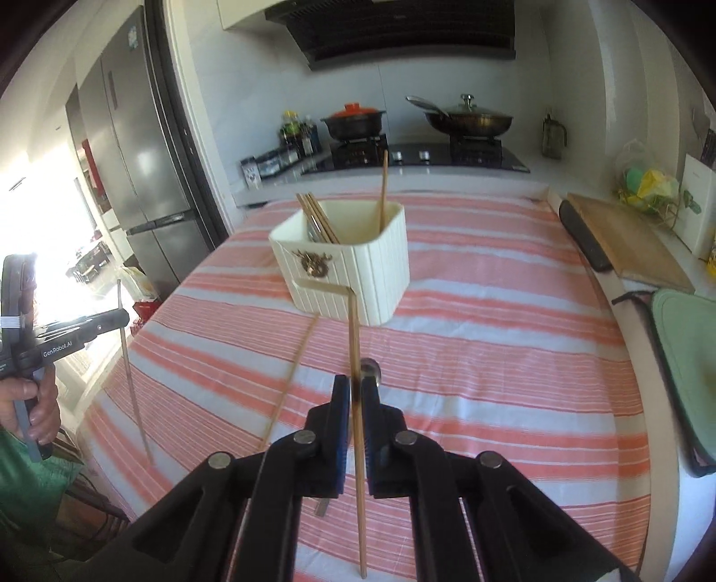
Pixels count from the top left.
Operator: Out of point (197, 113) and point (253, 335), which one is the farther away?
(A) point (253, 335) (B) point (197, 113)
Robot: B
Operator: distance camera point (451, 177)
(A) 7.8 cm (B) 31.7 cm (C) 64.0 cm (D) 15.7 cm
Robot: C
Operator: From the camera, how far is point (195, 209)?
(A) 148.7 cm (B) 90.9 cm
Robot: B
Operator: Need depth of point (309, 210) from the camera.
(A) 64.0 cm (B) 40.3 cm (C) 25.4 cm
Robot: B
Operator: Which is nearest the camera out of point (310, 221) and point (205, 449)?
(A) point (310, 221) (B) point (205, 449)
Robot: B
